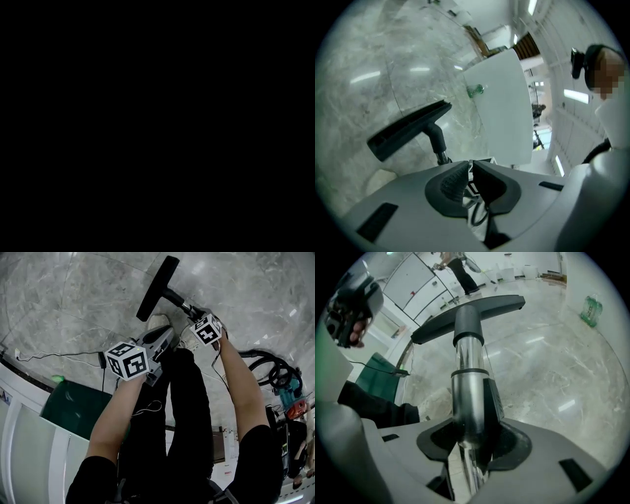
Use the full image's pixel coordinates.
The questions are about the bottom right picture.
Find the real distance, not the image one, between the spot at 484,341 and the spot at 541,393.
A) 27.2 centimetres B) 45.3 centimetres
A)
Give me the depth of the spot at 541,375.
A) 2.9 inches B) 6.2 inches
B)
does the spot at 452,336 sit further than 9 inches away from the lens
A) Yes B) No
A)
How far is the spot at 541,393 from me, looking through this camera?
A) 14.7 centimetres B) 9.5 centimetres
A)
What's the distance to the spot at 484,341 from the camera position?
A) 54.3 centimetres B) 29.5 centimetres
B)
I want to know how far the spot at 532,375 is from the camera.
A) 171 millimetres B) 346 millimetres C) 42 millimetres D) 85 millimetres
A)
